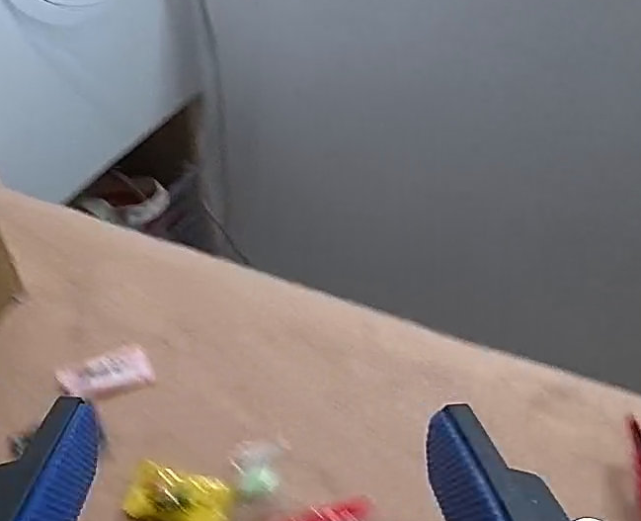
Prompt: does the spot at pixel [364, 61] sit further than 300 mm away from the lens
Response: yes

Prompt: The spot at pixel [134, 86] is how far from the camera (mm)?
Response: 709

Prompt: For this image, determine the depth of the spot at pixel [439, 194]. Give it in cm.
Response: 77.1

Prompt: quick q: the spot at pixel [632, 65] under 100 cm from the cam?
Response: yes

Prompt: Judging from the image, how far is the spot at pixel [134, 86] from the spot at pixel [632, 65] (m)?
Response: 0.578

